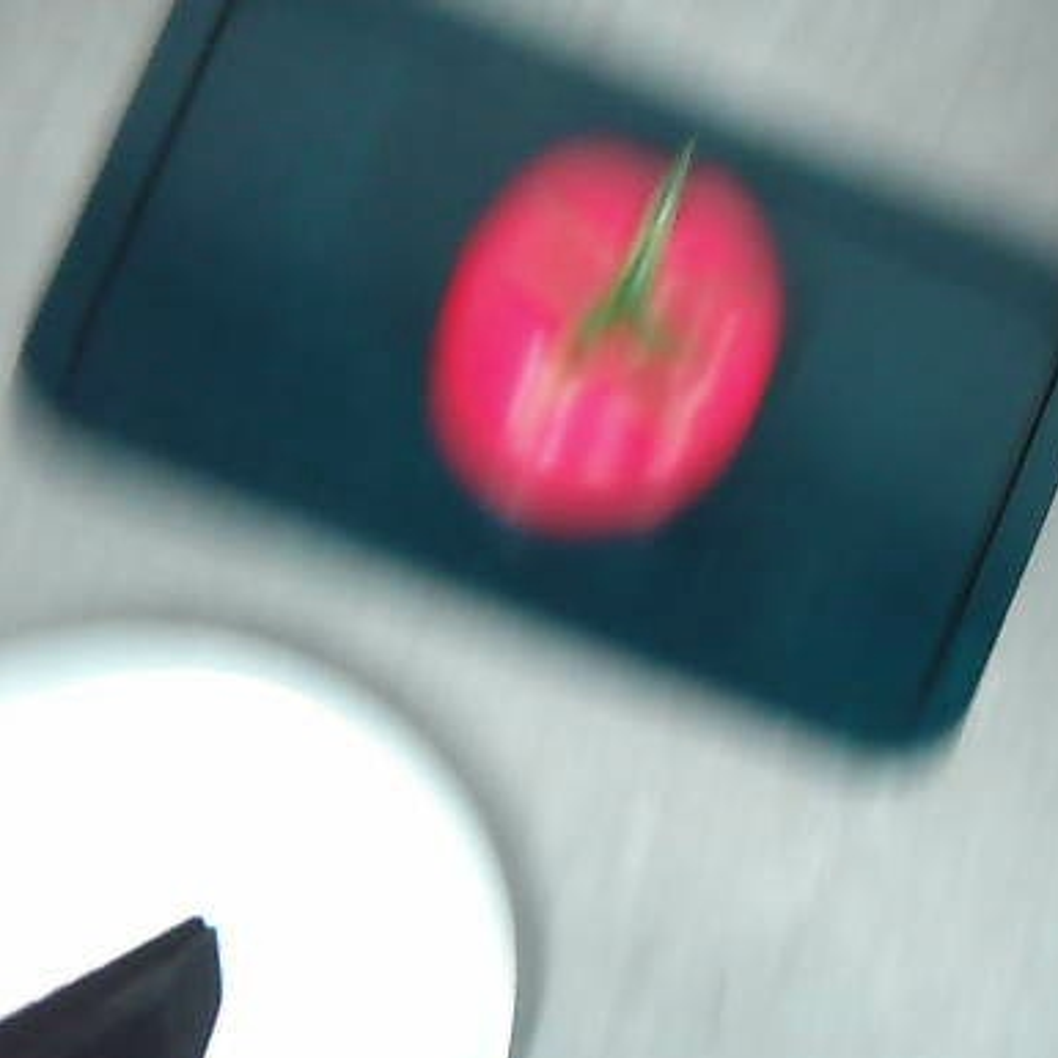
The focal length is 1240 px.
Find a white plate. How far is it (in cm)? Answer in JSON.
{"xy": [70, 795], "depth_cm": 32.0}
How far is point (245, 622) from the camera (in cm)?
32.9
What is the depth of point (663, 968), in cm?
34.1
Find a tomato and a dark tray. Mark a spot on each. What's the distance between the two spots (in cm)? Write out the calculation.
Tomato: at (608, 331), depth ≈ 27.5 cm
Dark tray: at (234, 322), depth ≈ 32.8 cm
Gap across the image ≈ 10.3 cm
Depth gap = 32.8 − 27.5 = 5.3 cm
Total distance = √(gap across the image² + depth gap²) = √(10.3² + 5.3²) = 11.6 cm
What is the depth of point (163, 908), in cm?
32.3
